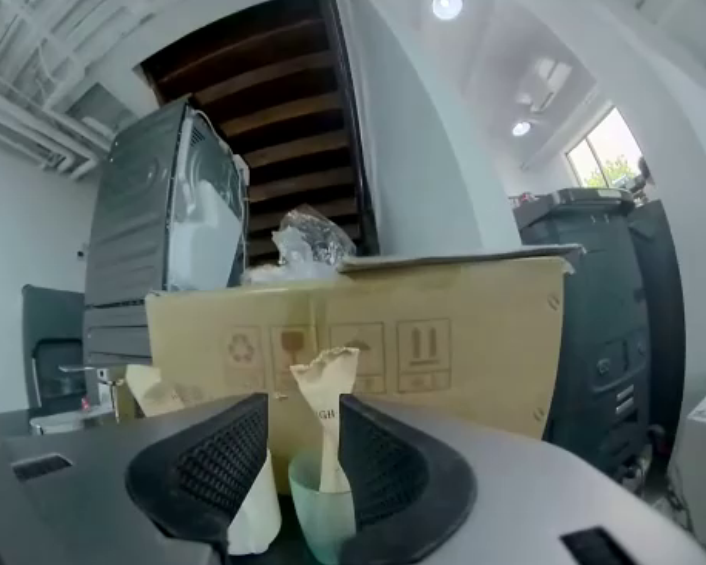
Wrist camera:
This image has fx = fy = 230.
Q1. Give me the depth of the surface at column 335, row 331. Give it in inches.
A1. 8.3 inches

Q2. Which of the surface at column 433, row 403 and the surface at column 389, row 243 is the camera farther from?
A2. the surface at column 389, row 243

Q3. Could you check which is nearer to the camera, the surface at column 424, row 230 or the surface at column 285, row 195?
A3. the surface at column 424, row 230

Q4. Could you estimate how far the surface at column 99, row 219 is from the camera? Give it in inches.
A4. 22.0 inches

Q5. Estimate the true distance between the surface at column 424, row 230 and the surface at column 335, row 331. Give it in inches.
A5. 27.8 inches

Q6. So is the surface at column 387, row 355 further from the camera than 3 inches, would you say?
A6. yes

